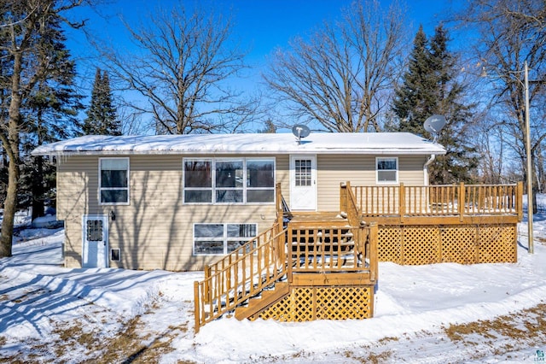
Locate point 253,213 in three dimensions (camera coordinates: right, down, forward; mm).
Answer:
(-636, 1031, 9562)

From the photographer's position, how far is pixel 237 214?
31.4 ft

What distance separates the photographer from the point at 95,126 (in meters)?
21.4

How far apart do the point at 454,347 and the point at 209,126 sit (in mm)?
18006

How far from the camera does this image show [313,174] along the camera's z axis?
31.6ft

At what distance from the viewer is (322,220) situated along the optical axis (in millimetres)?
7605

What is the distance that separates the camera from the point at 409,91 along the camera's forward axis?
2092 cm

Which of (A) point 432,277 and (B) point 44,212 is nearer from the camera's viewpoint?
(A) point 432,277

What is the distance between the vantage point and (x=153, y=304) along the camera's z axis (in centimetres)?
663

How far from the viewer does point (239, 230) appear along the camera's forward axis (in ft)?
31.4

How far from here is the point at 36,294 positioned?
6770mm

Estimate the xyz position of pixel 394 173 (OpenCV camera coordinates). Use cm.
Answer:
(408, -30, 970)

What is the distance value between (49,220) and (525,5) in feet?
86.2

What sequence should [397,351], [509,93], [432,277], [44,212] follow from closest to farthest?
[397,351]
[432,277]
[509,93]
[44,212]

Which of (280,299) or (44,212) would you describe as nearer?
(280,299)

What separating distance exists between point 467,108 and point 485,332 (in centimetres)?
1865

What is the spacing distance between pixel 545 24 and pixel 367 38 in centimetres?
1128

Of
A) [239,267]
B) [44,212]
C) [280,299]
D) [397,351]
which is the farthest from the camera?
[44,212]

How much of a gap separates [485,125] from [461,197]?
15.0m

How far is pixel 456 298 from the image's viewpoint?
626 centimetres

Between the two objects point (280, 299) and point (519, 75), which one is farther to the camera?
point (519, 75)

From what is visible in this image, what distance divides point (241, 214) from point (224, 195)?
85 cm

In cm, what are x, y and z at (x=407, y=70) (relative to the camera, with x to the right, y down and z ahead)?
(973, -807, 2092)
